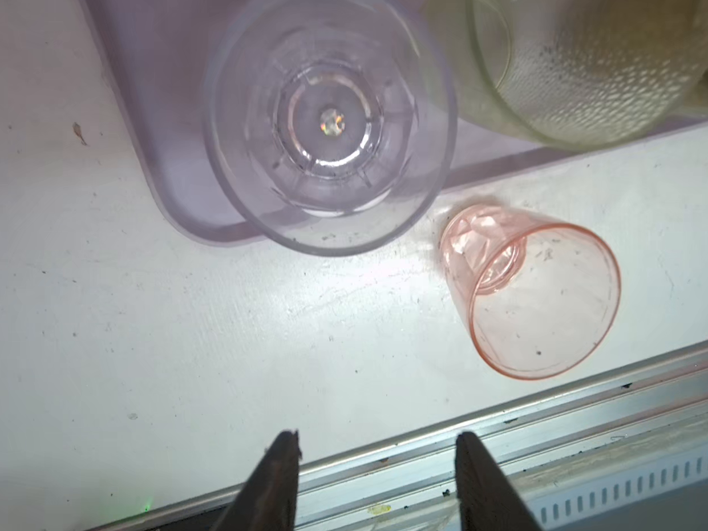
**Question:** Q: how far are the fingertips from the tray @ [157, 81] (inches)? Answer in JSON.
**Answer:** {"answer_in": 7.6}

